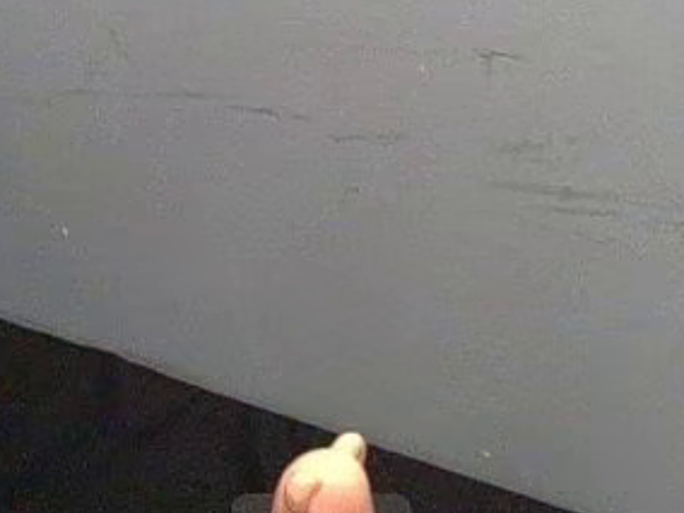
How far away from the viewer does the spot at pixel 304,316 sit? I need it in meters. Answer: About 0.534 m.
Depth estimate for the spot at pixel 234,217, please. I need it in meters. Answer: About 0.535 m.
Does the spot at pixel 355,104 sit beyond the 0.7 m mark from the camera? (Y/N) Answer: N.
